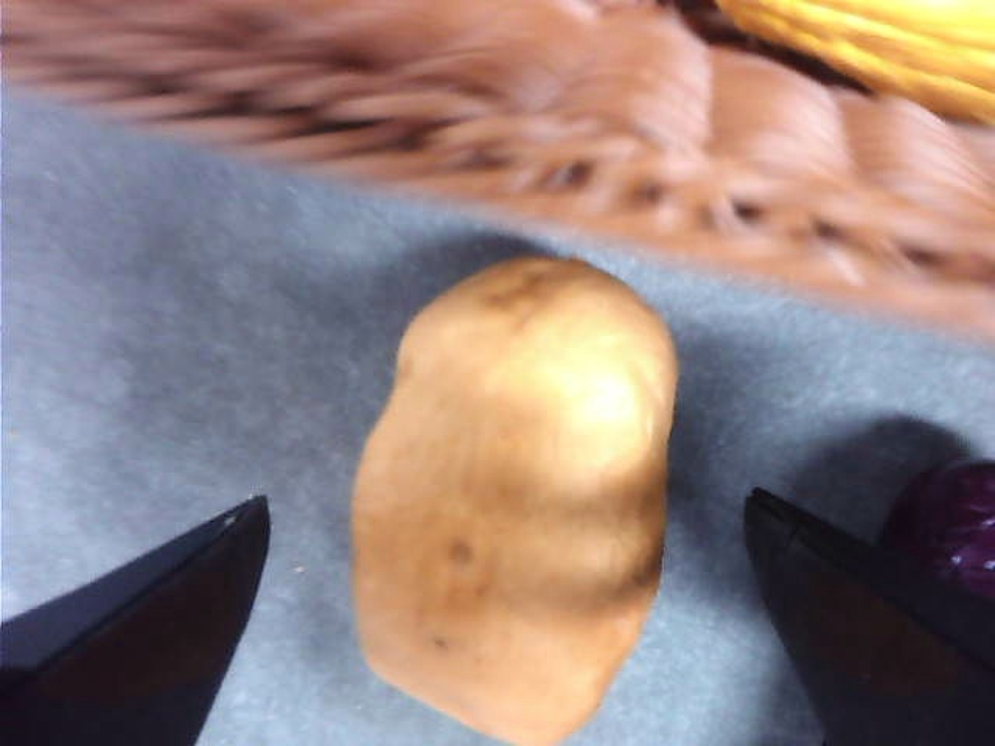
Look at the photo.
> What move do the gripper fingers need, in their own frame, to reach the corn at column 869, row 38?
right by 7.3 centimetres, up by 8.5 centimetres, forward by 4.4 centimetres
> In a straight line, how far is the orange-brown potato at column 520, row 484 from the fingertips?
~1.9 centimetres
